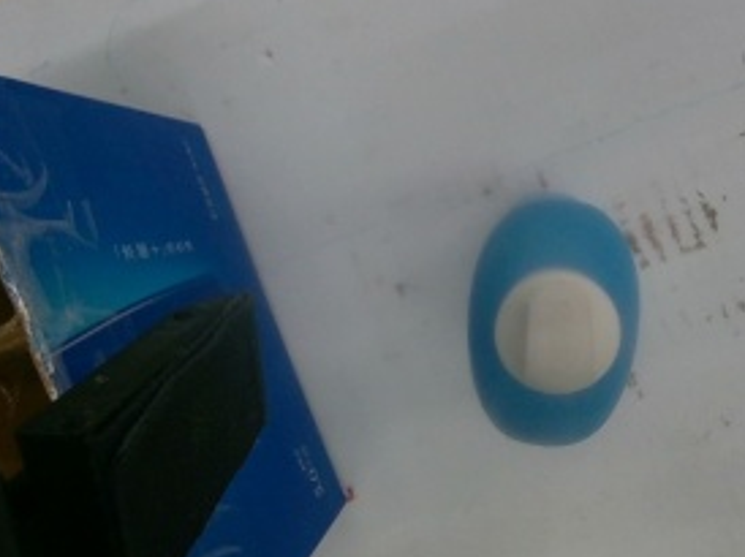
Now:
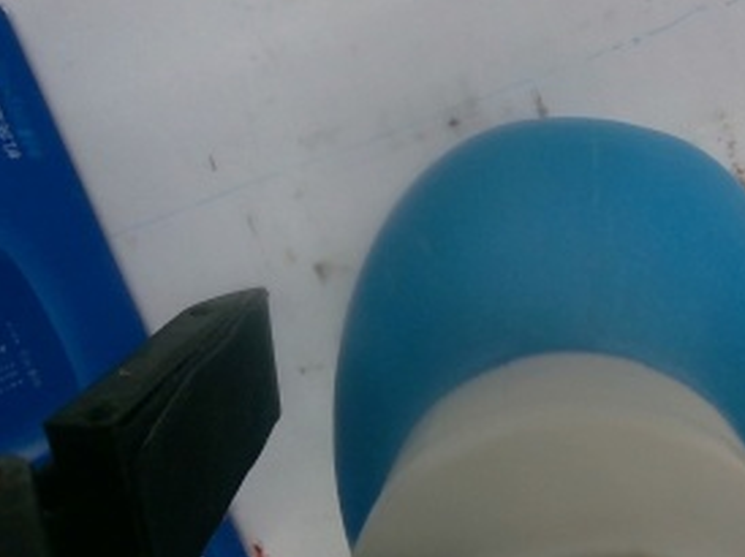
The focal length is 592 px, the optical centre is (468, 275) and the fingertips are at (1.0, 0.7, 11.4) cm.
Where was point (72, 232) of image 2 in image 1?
[241, 265]
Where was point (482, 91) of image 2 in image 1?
[505, 171]
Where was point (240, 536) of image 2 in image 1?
[338, 479]
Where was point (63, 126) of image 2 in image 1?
[233, 198]
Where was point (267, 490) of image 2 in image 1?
[356, 445]
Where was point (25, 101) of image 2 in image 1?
[215, 184]
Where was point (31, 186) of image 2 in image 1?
[220, 235]
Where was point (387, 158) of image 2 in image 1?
[444, 215]
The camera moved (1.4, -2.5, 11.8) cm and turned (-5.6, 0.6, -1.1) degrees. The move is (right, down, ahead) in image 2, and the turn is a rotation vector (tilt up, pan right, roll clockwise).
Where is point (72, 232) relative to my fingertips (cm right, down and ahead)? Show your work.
In image 1: (241, 265)
Lens distortion: small
Without the rotation = (241, 265) rotated by (5.6, -0.6, 1.1) degrees = (233, 202)
Shift in x = 233 - 72 = 161 px
Pixels from centre = 233 - 468 = -235 px
Depth = (focal length * move right - pixels from centre * move ahead) / shift = (592 * 1.4 - (-235) * 11.8) / 161 = (828.8 - (-2773)) / 161 = 3601.8 / 161 = 22.4 cm
Right of the camera ≈ -15.2 cm
Down from the camera ≈ -1.6 cm
Offset = (right, down, depth) - fingertips = (-15.2, -1.6, 22.4) - (1.0, 0.7, 11.4) = (-16.2, -2.3, 11.0) cm
Between the fingers? no
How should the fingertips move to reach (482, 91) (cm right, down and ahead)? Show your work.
In image 1: (505, 171)
Lens distortion: small
Without the rotation = (505, 171) rotated by (5.6, -0.6, 1.1) degrees = (502, 111)
Shift in x = 502 - 482 = 20 px
Pixels from centre = 502 - 468 = 34 px
Depth = (focal length * move right - pixels from centre * move ahead) / shift = (592 * 1.4 - 34 * 11.8) / 20 = (828.8 - 401.2) / 20 = 427.6 / 20 = 21.4 cm
Right of the camera = (x - centre x) * depth / focal length = (482 - 468) * 21.4 / 592 = 0.5 cm
Down from the camera = (y - centre y) * depth / focal length = (91 - 275) * 21.4 / 592 = -6.7 cm
Offset = (right, down, depth) - fingertips = (0.5, -6.7, 21.4) - (1.0, 0.7, 11.4) = (-0.5, -7.4, 10.0) cm
Between the fingers? no
